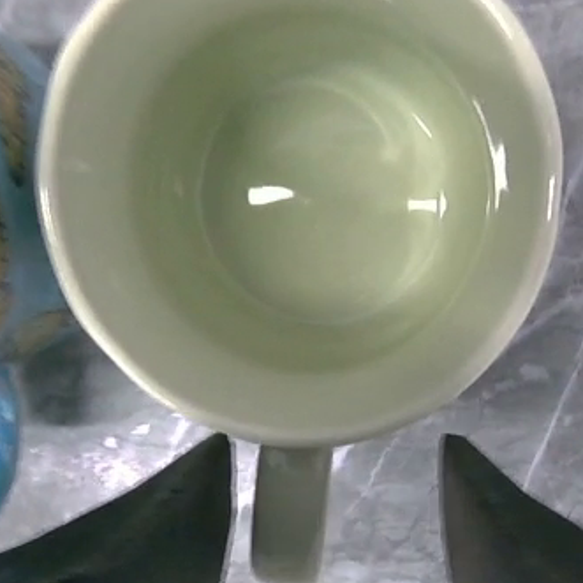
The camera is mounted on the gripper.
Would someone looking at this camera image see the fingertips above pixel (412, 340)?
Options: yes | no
no
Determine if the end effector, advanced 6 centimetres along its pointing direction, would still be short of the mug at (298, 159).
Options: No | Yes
Yes
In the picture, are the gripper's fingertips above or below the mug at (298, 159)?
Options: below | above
below
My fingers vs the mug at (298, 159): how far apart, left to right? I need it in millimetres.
left: 13 millimetres
